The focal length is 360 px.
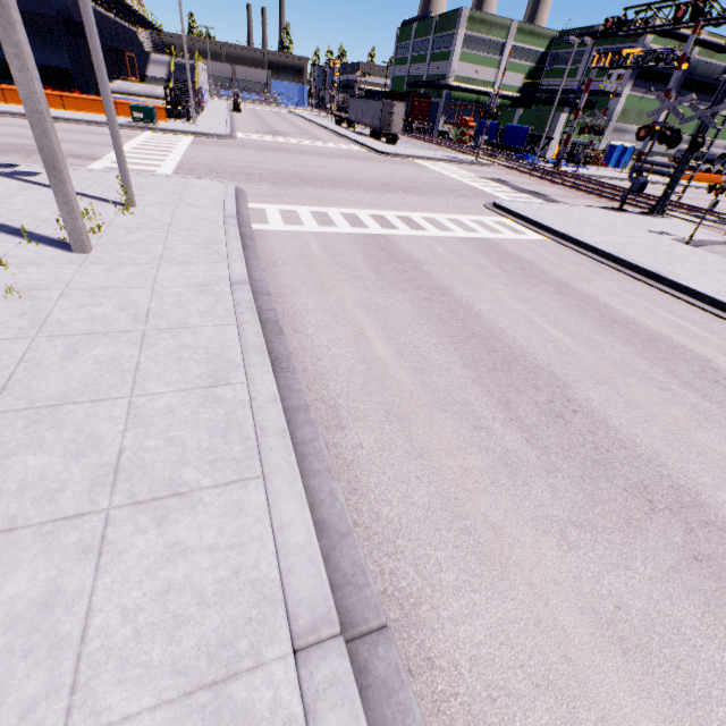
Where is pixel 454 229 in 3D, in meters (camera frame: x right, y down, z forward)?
(3.24, -4.74, 12.90)

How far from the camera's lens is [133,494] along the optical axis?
3146 mm

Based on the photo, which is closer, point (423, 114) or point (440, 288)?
point (440, 288)

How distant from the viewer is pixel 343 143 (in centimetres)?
3344

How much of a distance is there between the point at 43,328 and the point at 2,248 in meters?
3.36

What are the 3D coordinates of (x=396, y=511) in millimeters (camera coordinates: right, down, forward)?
(333, 1475, 3617)

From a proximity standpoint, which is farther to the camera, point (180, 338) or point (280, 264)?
point (280, 264)

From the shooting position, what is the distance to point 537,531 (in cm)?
362

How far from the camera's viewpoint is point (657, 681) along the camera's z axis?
273 centimetres

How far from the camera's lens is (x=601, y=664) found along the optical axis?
278cm

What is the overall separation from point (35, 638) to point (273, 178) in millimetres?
17429

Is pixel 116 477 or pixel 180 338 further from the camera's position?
pixel 180 338

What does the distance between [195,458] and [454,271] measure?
7.82 m

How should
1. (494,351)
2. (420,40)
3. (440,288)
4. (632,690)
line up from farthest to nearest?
1. (420,40)
2. (440,288)
3. (494,351)
4. (632,690)

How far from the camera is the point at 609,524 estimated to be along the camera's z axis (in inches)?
149

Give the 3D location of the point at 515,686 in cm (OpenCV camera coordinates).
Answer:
(109, 232, 260)

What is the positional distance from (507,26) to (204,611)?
2864 inches

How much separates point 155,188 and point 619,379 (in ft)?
44.1

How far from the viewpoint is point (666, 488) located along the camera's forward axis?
14.1 feet

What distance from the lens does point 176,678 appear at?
2.22m

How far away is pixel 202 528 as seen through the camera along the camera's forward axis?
298 cm

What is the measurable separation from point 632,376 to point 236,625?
6.86 metres

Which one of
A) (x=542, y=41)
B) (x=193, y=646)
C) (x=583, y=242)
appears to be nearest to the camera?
(x=193, y=646)
